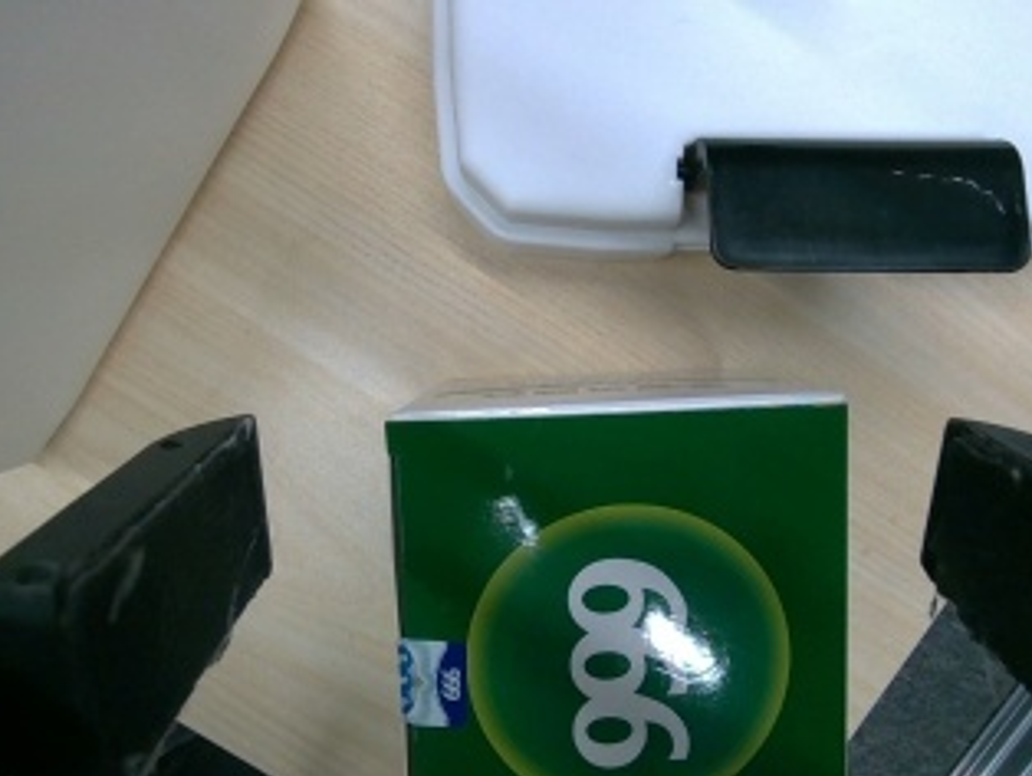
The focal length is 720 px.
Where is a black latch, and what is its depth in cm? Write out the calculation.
Position in the image: (852, 202)
Edges: (708, 205), (1023, 205)
Span in pixels = 1023 - 708 = 315 px
True span ≈ 6.6 cm
Depth = focal length * true span / span in pixels = 720 * 6.6 / 315 = 15.1 cm
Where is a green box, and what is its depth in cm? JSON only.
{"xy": [619, 586], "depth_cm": 11.9}
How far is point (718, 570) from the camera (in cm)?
11.9
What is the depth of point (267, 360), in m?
0.194
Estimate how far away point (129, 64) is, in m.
0.139
